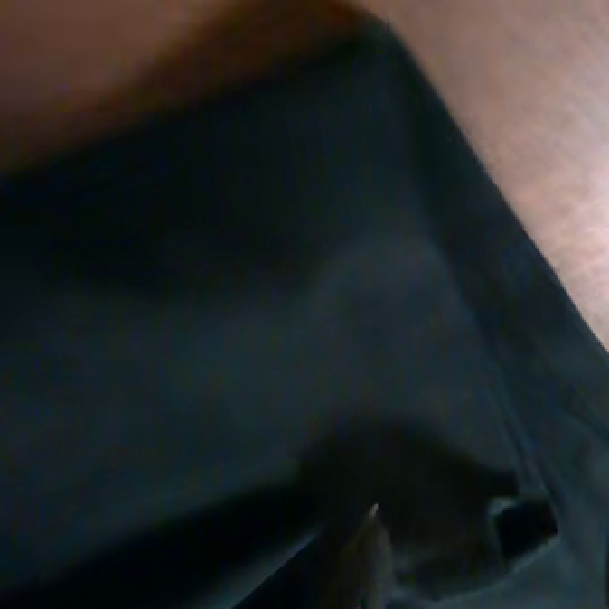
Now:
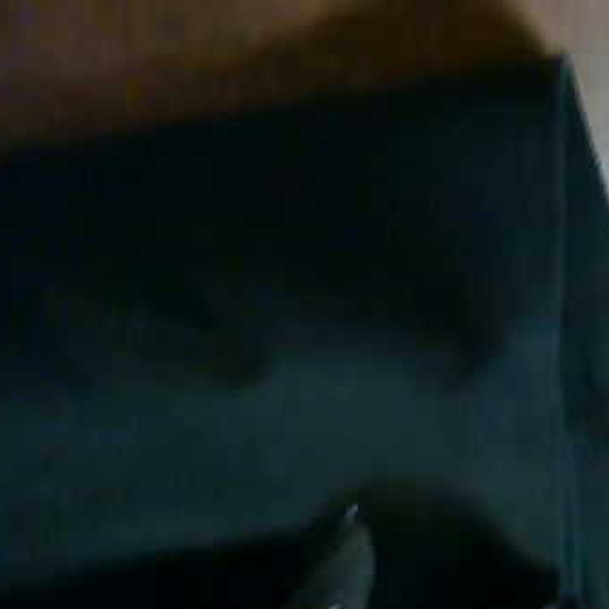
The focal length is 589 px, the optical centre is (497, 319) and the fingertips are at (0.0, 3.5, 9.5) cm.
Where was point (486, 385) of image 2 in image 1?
[394, 308]
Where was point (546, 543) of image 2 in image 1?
[498, 450]
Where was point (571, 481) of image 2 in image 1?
[505, 386]
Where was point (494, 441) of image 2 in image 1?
[428, 359]
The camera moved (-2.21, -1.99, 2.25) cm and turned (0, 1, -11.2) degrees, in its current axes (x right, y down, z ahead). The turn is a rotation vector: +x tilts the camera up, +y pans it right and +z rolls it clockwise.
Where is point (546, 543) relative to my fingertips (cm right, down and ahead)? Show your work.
In image 1: (498, 450)
Lens distortion: small
With the camera's turn undone = (498, 450) rotated by (0, -1, 11.2) degrees = (462, 447)
Disparity in y = 447 − 543 = -96 px
Pixels from centre = 447 − 319 = 128 px
Depth = (focal length × move down − pixels from centre × move ahead) ÷ disparity = (589 × (-1.99) − 128 × 2.25) ÷ (-96) = (-1172.11 − 288) ÷ (-96) = -1460.11 ÷ (-96) = 15.2 cm
Right of the camera = (x − centre x) × depth ÷ focal length = (546 − 497) × 15.2 ÷ 589 = 1.3 cm
Down from the camera = (y − centre y) × depth ÷ focal length = (543 − 319) × 15.2 ÷ 589 = 5.8 cm
Offset = (right, down, depth) − fingertips = (1.3, 5.8, 15.2) − (0.0, 3.5, 9.5) = (1.3, 2.3, 5.7) cm
Would closing now pinch that exact spot? no
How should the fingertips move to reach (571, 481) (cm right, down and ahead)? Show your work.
In image 1: (505, 386)
Lens distortion: small
With the camera's turn undone = (505, 386) rotated by (0, -1, 11.2) degrees = (482, 385)
Disparity in y = 385 − 481 = -96 px
Pixels from centre = 385 − 319 = 66 px
Depth = (focal length × move down − pixels from centre × move ahead) ÷ disparity = (589 × (-1.99) − 66 × 2.25) ÷ (-96) = (-1172.11 − 148.5) ÷ (-96) = -1320.61 ÷ (-96) = 13.8 cm
Right of the camera = (x − centre x) × depth ÷ focal length = (571 − 497) × 13.8 ÷ 589 = 1.7 cm
Down from the camera = (y − centre y) × depth ÷ focal length = (481 − 319) × 13.8 ÷ 589 = 3.8 cm
Offset = (right, down, depth) − fingertips = (1.7, 3.8, 13.8) − (0.0, 3.5, 9.5) = (1.7, 0.3, 4.3) cm
Would closing now pinch that exact spot? no
